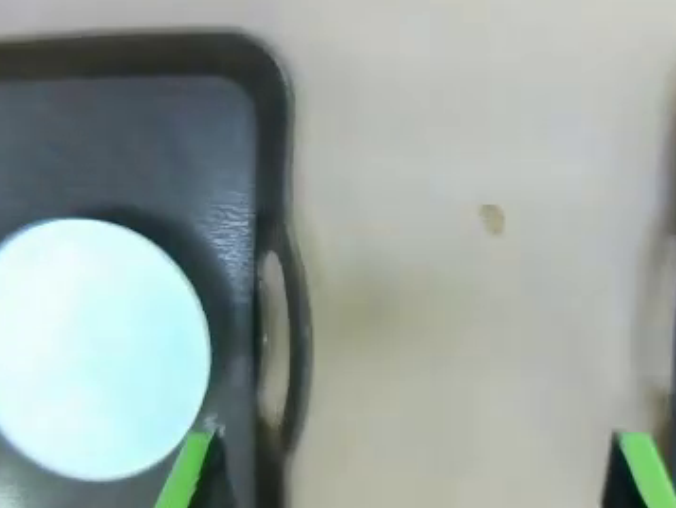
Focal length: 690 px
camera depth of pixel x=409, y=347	33.8 centimetres.
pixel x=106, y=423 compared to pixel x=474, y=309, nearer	Pixel x=106, y=423.
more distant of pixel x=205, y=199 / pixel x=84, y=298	Pixel x=205, y=199.
